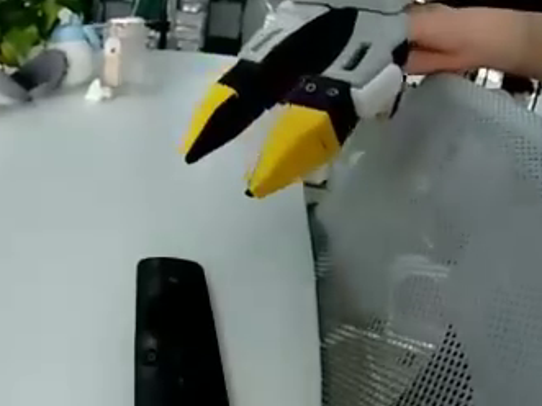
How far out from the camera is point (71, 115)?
0.424 meters

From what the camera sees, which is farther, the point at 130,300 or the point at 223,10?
the point at 223,10

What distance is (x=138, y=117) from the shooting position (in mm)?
443

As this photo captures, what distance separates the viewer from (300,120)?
15.7cm

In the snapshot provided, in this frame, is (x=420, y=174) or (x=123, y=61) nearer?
(x=420, y=174)

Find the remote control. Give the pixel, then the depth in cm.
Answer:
(176, 396), 10.6 cm

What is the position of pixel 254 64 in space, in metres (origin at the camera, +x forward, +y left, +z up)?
(0.189, 0.006, 0.080)

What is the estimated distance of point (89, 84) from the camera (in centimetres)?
61.0

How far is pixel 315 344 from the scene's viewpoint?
0.561 feet

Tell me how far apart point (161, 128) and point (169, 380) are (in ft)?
1.163

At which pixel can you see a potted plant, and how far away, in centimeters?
(0, 4), 38.0 centimeters

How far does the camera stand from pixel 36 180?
0.835ft

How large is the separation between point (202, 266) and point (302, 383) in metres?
0.094

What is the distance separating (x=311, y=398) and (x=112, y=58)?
0.587 meters

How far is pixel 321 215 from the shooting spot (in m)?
0.279

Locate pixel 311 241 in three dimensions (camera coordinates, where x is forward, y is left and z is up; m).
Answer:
(0.270, -0.032, -0.029)

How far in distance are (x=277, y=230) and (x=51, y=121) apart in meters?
0.349

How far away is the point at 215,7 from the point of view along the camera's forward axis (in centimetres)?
530.2

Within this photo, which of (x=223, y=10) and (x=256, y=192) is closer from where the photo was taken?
(x=256, y=192)
